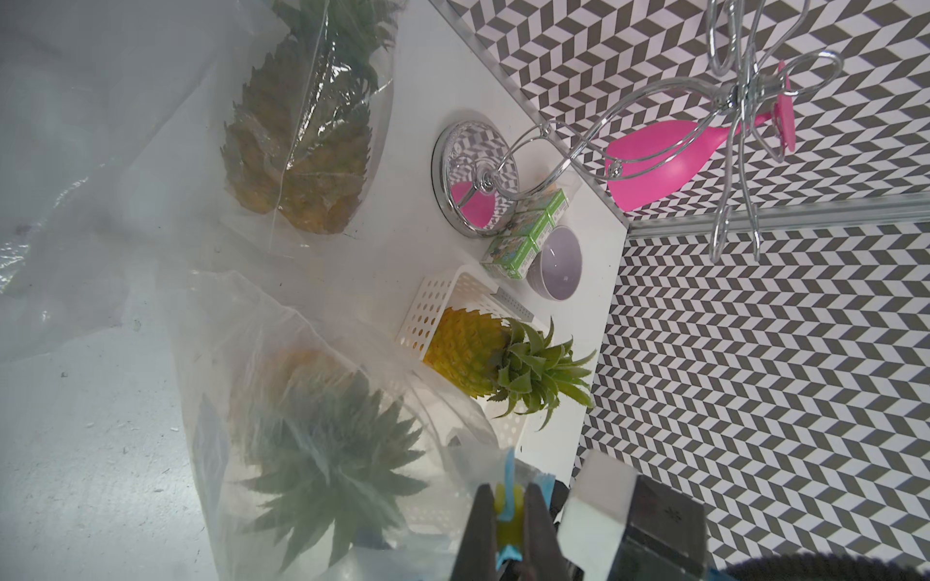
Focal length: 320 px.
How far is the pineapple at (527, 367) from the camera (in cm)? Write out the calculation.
Actual size ≈ 17.8 cm
Endpoints: (432, 340), (589, 385)
Size in the image = √((589 - 432)² + (385 - 340)²) = 163 px
Depth = focal length · actual size / size in the image = 320 · 17.8 / 163 = 34.9 cm
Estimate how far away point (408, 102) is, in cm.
40.6
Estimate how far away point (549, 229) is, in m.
0.49
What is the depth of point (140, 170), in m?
0.26
